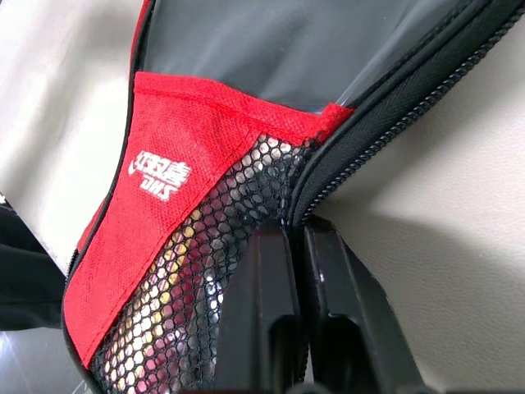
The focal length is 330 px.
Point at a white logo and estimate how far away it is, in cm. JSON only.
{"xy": [165, 176], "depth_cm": 11.7}
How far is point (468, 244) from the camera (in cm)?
8.7
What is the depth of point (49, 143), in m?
0.253
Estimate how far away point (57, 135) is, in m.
0.249
